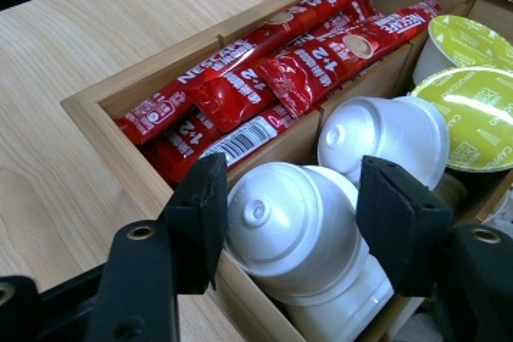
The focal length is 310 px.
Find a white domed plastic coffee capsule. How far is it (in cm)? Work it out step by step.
Location: (393, 130)
Edge pixels: (321, 137), (447, 144)
Apparent span = sqrt((447 - 321)^2 + (144 - 137)^2) = 126 px
Actual span ≈ 4.8 cm
Distance = focal length * actual span / apparent span = 310 * 4.8 / 126 = 11.8 cm
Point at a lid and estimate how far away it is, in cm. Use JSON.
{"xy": [493, 107], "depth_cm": 12.5}
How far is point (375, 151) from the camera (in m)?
0.115
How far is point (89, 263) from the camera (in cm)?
16.9
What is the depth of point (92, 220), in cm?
18.3
